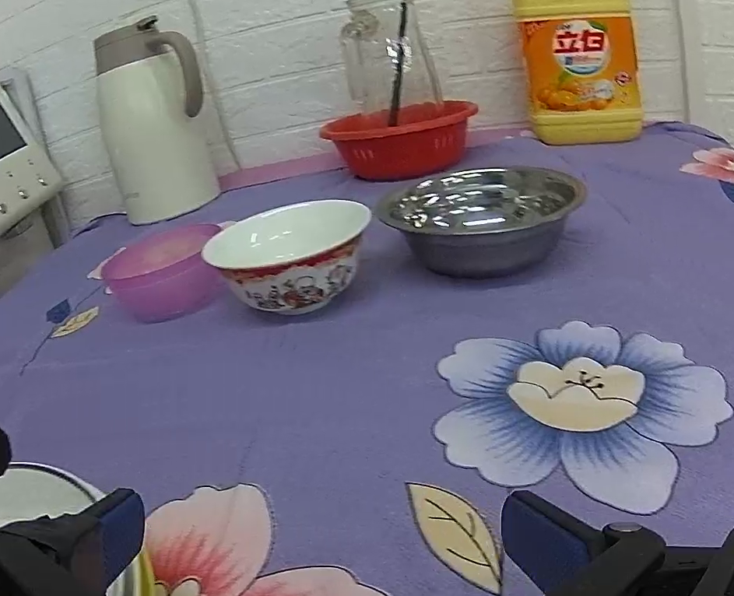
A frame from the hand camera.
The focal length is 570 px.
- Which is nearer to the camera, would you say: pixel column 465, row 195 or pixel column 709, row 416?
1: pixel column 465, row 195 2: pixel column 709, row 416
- 2: pixel column 709, row 416
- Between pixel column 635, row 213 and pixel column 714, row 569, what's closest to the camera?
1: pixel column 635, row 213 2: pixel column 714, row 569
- 2: pixel column 714, row 569
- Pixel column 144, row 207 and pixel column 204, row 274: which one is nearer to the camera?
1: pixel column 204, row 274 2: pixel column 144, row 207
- 1: pixel column 204, row 274
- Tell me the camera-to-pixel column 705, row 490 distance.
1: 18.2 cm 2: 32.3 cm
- 1: 18.2 cm
